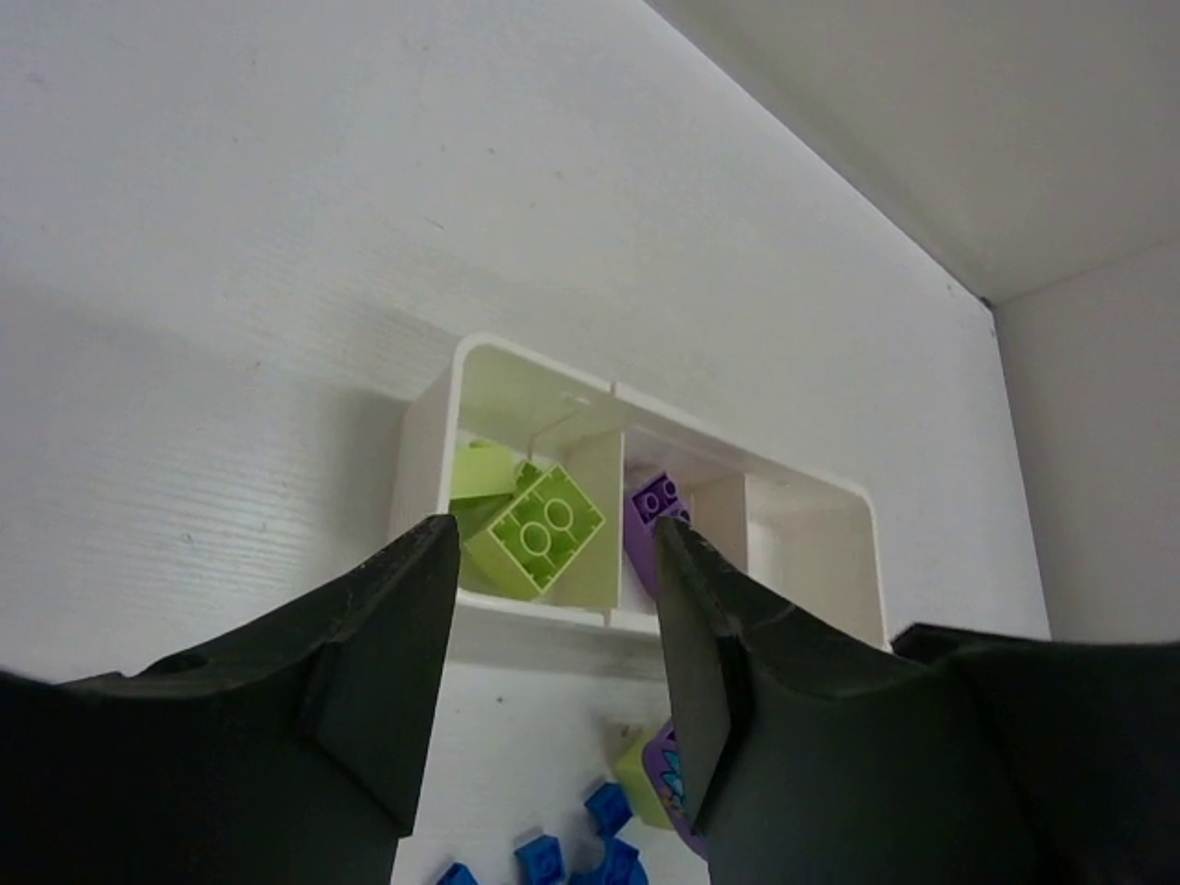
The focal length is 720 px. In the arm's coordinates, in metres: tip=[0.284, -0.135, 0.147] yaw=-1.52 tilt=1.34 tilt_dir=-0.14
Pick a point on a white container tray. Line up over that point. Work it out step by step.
White container tray: pixel (793, 526)
Where the gripper would land: (316, 620)
Gap right in the image ≈ 0.273 m
Gap up in the image ≈ 0.082 m
Image right, in the arm's axes = (cos(yaw), sin(yaw)) = (cos(-1.52), sin(-1.52)) = (0.051, -0.999)
Image up, in the arm's axes = (-sin(yaw), cos(yaw)) = (0.999, 0.051)
Move = gap right × image right + gap up × image up = 0.273 × (0.051, -0.999) + 0.082 × (0.999, 0.051) = (0.096, -0.269) m
Target = tip + move = (0.284, -0.135) + (0.096, -0.269) = (0.380, -0.404) m
Length of the move = √(0.096² + (-0.269)²) = 0.286 m
Lined up before moving (within 0.02 m)? 0.286 ≥ 0.02, so no
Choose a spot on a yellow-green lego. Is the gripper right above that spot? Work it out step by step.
Yellow-green lego: pixel (530, 542)
Where the gripper would land: (316, 620)
Gap right in the image ≈ 0.063 m
Gap up in the image ≈ 0.031 m
Image right, in the arm's axes = (cos(yaw), sin(yaw)) = (cos(-1.52), sin(-1.52)) = (0.051, -0.999)
Image up, in the arm's axes = (-sin(yaw), cos(yaw)) = (0.999, 0.051)
Move = gap right × image right + gap up × image up = 0.063 × (0.051, -0.999) + 0.031 × (0.999, 0.051) = (0.034, -0.061) m
Target = tip + move = (0.284, -0.135) + (0.034, -0.061) = (0.318, -0.196) m
Length of the move = √(0.034² + (-0.061)²) = 0.070 m
Lined up (within 0.02 m)? 0.070 ≥ 0.02, so no
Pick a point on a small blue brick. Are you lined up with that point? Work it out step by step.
Small blue brick: pixel (609, 806)
Where the gripper would land: (316, 620)
Gap right in the image ≈ 0.133 m
Gap up in the image ≈ -0.066 m
Image right, in the arm's axes = (cos(yaw), sin(yaw)) = (cos(-1.52), sin(-1.52)) = (0.051, -0.999)
Image up, in the arm's axes = (-sin(yaw), cos(yaw)) = (0.999, 0.051)
Move = gap right × image right + gap up × image up = 0.133 × (0.051, -0.999) + (-0.066) × (0.999, 0.051) = (-0.059, -0.136) m
Target = tip + move = (0.284, -0.135) + (-0.059, -0.136) = (0.225, -0.271) m
Length of the move = √((-0.059)² + (-0.136)²) = 0.148 m
Lined up (within 0.02 m)? 0.148 ≥ 0.02, so no
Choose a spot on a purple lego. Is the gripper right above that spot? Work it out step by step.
Purple lego: pixel (657, 498)
Where the gripper would land: (316, 620)
Gap right in the image ≈ 0.142 m
Gap up in the image ≈ 0.068 m
Image right, in the arm's axes = (cos(yaw), sin(yaw)) = (cos(-1.52), sin(-1.52)) = (0.051, -0.999)
Image up, in the arm's axes = (-sin(yaw), cos(yaw)) = (0.999, 0.051)
Move = gap right × image right + gap up × image up = 0.142 × (0.051, -0.999) + 0.068 × (0.999, 0.051) = (0.075, -0.138) m
Target = tip + move = (0.284, -0.135) + (0.075, -0.138) = (0.359, -0.273) m
Length of the move = √(0.075² + (-0.138)²) = 0.157 m
Lined up (within 0.02 m)? 0.157 ≥ 0.02, so no
